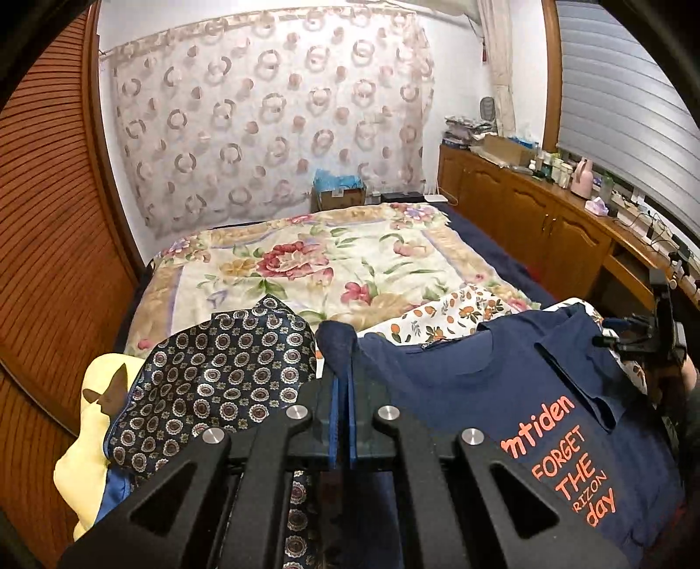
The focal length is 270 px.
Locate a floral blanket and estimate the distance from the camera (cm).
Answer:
(315, 263), 85.5 cm

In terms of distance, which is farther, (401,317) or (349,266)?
(349,266)

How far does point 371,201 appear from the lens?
66.14 inches

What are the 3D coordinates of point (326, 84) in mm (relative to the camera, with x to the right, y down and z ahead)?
(-98, -1267, 1286)

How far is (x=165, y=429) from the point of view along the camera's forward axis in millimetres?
151

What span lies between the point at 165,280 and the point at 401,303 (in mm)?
756

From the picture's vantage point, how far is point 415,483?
46 millimetres

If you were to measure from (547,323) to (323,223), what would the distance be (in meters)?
0.926

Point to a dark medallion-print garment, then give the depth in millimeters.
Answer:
(219, 372), 194 millimeters

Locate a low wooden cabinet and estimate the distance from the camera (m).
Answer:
(538, 219), 1.096 m

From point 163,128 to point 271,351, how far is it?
1729 mm

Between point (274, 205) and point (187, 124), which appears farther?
point (274, 205)

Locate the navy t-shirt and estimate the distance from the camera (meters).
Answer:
(473, 385), 0.243 meters

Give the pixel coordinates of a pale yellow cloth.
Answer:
(83, 464)

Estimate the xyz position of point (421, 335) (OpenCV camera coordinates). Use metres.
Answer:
(0.141, 0.077, 0.461)

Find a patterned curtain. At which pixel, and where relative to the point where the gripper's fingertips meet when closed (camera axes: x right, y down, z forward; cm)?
(271,118), offset (-42.5, -107.9, 121.0)

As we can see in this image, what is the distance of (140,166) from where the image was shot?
1.215 metres

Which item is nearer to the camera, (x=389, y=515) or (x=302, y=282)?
(x=389, y=515)

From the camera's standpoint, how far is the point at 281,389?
0.610 feet

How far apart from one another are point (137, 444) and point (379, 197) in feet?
5.953

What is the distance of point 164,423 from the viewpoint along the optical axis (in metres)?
0.155

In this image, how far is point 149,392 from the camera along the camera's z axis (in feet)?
0.587

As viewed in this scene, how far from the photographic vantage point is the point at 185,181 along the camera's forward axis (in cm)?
140.0
